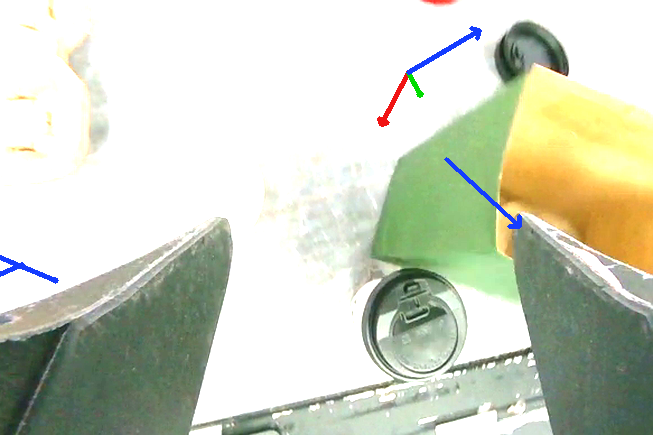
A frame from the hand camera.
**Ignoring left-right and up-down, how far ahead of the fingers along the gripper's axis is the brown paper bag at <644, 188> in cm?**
13.8

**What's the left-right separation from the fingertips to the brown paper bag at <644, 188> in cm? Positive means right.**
+20.7

